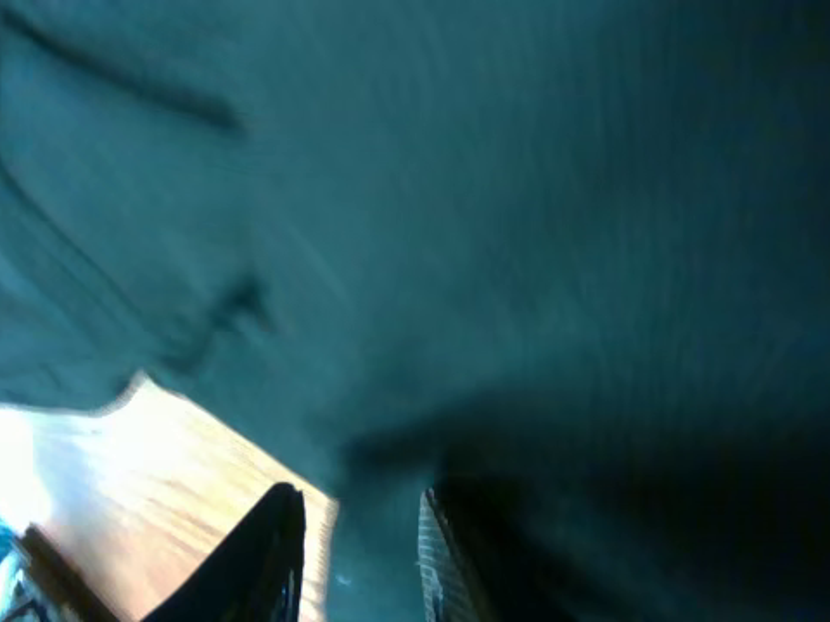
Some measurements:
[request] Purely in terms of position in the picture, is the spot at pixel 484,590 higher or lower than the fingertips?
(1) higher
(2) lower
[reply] (2) lower
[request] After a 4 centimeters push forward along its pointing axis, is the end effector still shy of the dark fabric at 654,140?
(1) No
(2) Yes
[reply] (1) No
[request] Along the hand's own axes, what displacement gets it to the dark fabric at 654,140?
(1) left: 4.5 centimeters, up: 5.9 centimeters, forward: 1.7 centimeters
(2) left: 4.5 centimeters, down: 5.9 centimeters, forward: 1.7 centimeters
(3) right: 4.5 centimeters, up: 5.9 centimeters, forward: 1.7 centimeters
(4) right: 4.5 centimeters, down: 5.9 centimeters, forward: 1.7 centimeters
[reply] (3) right: 4.5 centimeters, up: 5.9 centimeters, forward: 1.7 centimeters
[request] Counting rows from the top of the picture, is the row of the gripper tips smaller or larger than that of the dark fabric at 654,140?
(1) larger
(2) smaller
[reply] (1) larger
